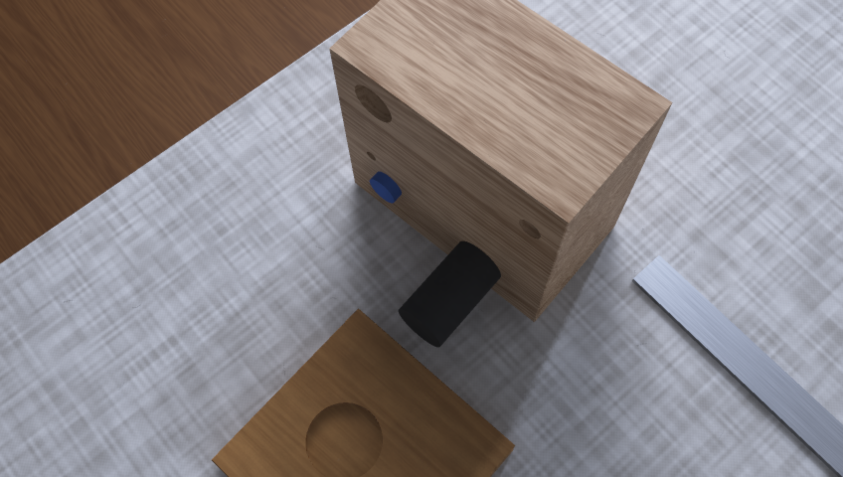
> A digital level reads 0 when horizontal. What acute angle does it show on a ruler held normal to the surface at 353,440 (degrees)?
90
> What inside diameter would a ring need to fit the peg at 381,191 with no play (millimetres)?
18
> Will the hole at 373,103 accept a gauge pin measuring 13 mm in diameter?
yes
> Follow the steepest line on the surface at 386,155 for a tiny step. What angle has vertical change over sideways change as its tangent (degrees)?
90
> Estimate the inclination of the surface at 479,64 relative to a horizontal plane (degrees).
0
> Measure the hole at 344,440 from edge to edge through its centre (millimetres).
39
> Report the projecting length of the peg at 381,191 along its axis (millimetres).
6
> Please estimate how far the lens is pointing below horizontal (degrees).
67
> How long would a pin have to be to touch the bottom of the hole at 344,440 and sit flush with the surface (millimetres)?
4
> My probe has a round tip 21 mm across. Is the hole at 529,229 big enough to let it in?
no
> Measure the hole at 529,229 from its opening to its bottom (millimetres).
4
